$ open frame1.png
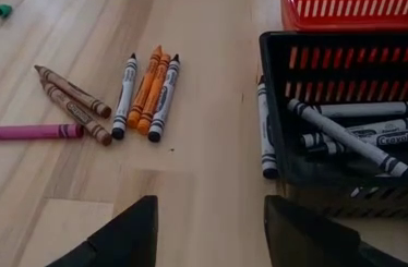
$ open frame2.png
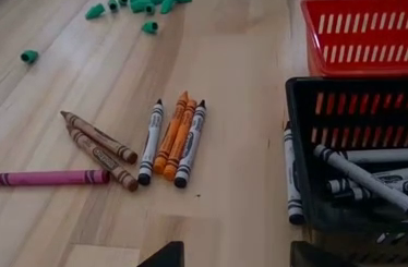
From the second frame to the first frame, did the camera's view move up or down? Down
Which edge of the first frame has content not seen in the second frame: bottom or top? Bottom
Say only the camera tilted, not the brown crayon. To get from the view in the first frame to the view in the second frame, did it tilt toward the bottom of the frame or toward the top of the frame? Toward the top of the frame
